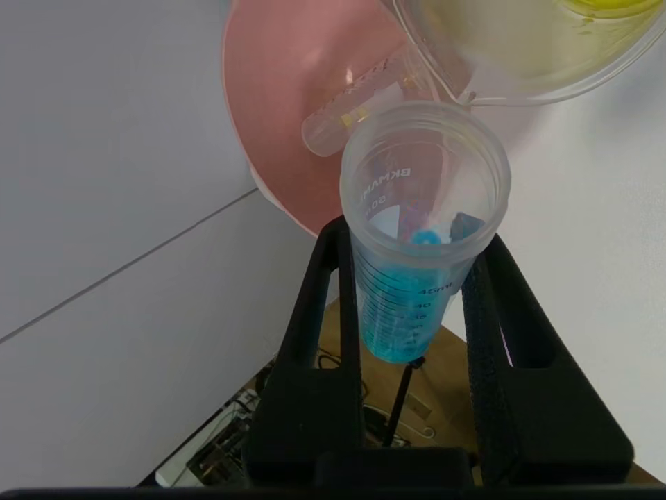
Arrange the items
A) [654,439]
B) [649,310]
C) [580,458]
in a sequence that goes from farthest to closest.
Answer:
1. [654,439]
2. [649,310]
3. [580,458]

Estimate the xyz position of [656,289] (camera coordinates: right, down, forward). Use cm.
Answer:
(18.0, 2.2, 23.3)

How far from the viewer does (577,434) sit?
0.209ft

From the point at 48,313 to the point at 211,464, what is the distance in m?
2.305

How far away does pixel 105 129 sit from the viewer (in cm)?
29.6

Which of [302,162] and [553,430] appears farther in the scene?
[302,162]

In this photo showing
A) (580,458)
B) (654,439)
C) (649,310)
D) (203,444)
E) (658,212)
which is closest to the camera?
(580,458)

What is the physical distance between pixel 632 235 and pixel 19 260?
36.9cm

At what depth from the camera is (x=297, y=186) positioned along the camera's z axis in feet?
0.958

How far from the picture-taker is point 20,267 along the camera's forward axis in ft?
1.003

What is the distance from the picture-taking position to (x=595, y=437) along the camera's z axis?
6.3 centimetres

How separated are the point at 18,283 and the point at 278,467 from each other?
315 mm

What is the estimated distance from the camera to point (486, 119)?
0.821 ft

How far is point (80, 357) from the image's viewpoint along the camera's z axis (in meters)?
0.394

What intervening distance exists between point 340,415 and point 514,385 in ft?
0.097

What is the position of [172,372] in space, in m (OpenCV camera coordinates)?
(-0.181, 0.139, 0.526)

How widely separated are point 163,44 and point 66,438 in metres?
0.366

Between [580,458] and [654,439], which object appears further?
[654,439]

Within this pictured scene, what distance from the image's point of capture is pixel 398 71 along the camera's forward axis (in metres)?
0.240

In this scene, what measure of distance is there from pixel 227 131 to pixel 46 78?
0.147m

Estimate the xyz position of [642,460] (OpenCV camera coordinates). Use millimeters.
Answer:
(225, 153, 306)

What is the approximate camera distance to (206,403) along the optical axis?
2.108 feet

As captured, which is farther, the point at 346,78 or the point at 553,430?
the point at 346,78
